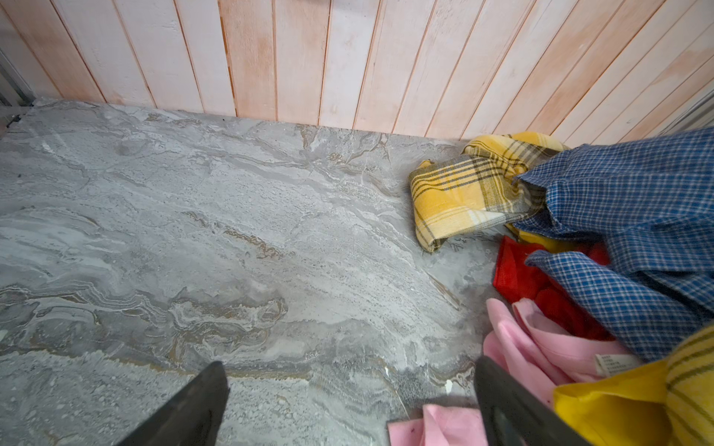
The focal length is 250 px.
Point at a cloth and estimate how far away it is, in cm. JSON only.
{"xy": [467, 197], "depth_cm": 30.8}
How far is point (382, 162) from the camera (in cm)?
39.4
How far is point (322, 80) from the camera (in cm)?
39.0
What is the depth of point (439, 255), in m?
0.318
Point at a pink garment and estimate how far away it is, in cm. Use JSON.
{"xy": [450, 426], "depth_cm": 20.1}
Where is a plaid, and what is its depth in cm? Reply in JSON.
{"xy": [630, 194], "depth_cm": 22.1}
